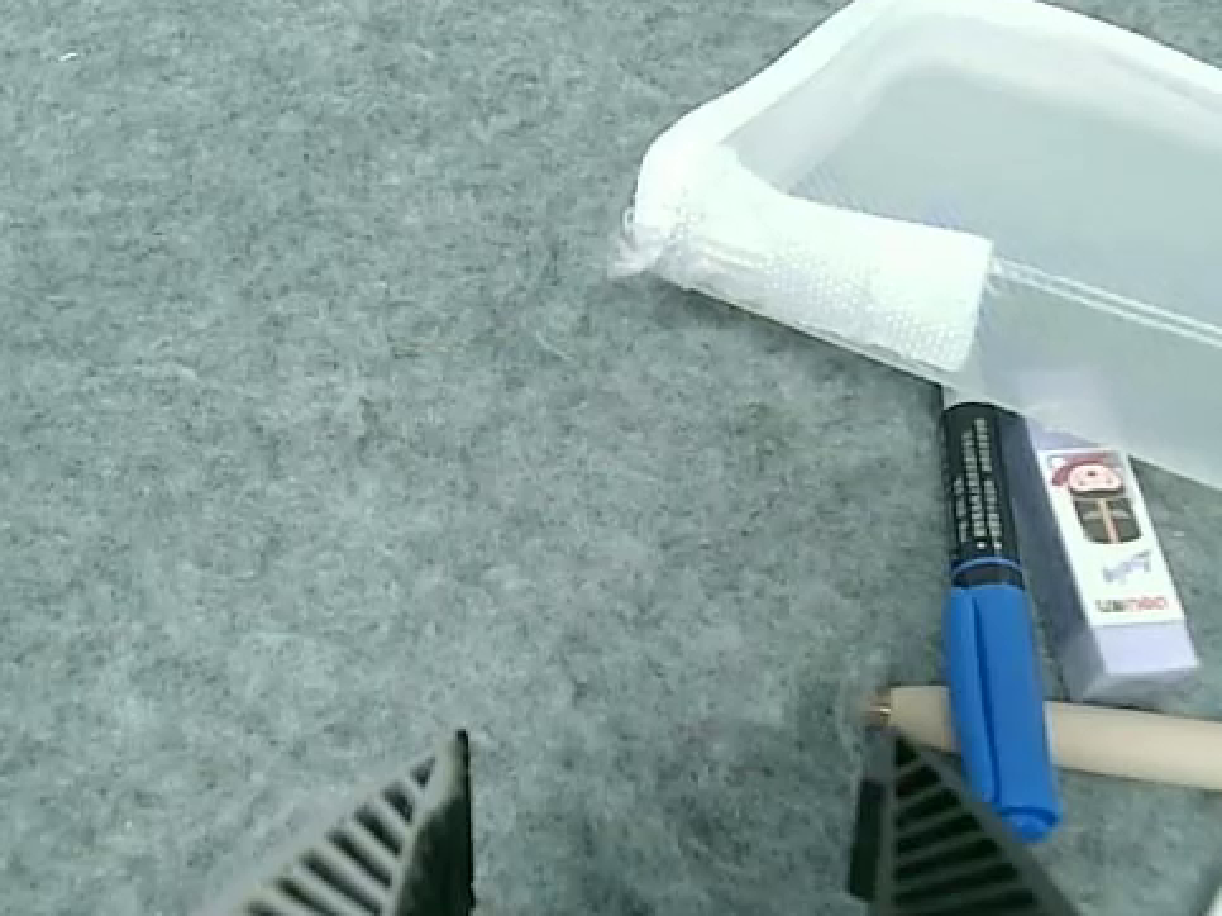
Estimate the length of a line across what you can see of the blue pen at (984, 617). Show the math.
Actual span ≈ 1.3 cm
Edges: (945, 623), (1030, 612)
Span in the image = √((1030 - 945)² + (623 - 612)²) = 86 px
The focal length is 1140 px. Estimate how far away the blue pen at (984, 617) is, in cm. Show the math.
Depth = focal length · actual span / span in the image = 1140 · 1.3 / 86 = 17.2 cm
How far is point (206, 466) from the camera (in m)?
0.220
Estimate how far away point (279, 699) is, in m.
0.191
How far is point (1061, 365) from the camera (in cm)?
20.4
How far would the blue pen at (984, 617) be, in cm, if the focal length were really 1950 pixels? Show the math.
Depth = focal length · actual span / span in the image = 1950 · 1.3 / 86 = 29.5 cm
